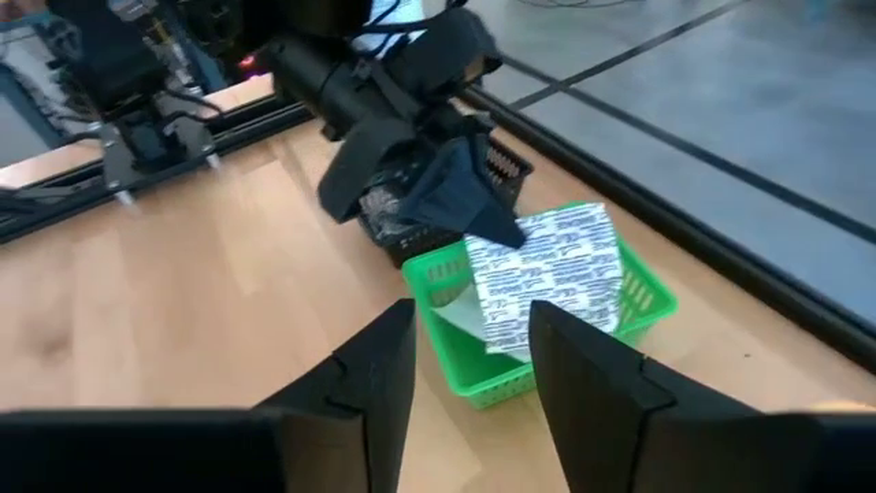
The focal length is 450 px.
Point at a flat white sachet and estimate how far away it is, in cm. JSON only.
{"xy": [549, 274], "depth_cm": 27.8}
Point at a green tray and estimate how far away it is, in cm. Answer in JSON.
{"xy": [643, 308], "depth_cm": 30.5}
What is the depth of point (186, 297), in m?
0.405
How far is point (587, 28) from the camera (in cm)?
273.6
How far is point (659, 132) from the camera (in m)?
1.922
